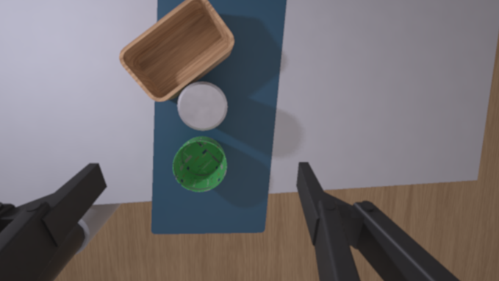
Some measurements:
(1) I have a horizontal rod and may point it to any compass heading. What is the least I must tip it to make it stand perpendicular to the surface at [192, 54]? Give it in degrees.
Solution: ~90°
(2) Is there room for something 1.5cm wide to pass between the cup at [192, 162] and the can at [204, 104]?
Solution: yes
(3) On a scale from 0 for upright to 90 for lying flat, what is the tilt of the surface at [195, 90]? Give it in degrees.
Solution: ~89°
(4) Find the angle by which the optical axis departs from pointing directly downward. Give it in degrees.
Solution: ~15°
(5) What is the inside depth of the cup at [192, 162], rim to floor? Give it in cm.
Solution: ~7.1cm
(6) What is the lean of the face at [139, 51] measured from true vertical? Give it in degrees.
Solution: ~0°
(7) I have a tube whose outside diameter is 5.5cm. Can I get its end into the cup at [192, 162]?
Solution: yes
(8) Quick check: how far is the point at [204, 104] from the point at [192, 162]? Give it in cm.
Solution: ~16.8cm
